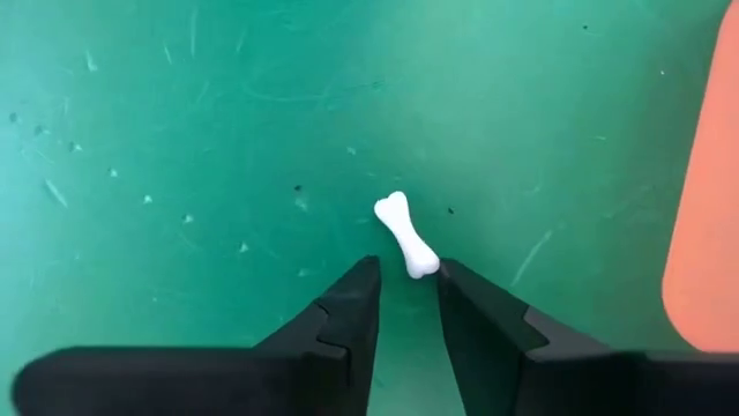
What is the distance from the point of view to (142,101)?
110 millimetres

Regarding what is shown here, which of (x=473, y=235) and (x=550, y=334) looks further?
(x=473, y=235)

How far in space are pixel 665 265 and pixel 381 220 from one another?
8.5 cm

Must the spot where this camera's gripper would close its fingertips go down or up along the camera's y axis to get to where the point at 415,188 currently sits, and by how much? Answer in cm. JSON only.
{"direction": "up", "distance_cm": 2.5}

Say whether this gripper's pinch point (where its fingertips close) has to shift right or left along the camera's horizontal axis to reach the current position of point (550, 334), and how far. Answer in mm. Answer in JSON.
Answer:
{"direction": "right", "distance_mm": 19}

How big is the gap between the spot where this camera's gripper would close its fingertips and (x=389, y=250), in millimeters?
9

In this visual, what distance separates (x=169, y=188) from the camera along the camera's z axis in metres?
0.110

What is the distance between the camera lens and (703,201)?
110 mm

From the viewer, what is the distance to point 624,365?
3.9 cm

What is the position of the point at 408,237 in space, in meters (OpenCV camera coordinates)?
(0.011, 0.008, 0.110)

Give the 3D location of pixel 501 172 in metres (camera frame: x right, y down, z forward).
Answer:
(0.038, -0.011, 0.110)

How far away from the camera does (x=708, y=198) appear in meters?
0.110

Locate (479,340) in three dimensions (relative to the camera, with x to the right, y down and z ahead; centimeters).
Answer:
(2.2, 2.7, 7.6)

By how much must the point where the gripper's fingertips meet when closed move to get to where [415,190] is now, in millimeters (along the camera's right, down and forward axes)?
(2, -24, 1)

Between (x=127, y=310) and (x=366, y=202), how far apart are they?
0.078 m

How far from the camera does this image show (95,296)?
111 millimetres

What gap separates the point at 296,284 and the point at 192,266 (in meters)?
0.031

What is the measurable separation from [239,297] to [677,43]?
0.149 metres

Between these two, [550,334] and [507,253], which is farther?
[507,253]

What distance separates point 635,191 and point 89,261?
0.537 ft

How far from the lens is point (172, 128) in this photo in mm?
110

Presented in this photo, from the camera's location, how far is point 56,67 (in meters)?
0.110

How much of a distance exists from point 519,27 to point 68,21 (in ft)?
0.437

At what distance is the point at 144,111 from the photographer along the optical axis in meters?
0.110
